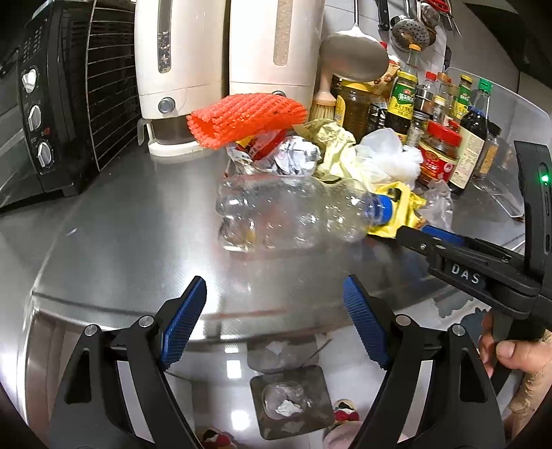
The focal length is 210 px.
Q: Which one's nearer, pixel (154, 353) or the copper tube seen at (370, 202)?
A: can't see any copper tube
